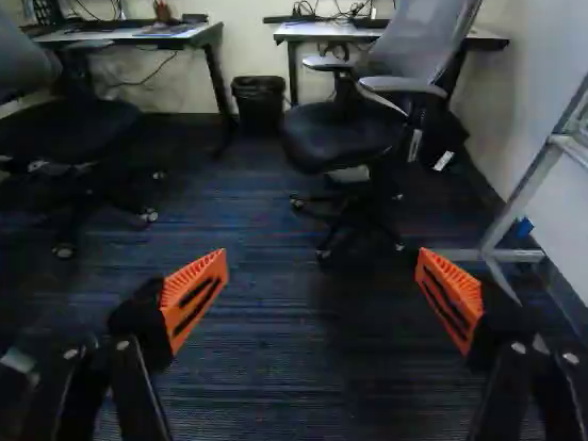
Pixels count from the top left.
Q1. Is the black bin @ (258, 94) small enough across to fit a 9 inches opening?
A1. no

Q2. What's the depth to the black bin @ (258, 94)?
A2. around 1816 millimetres

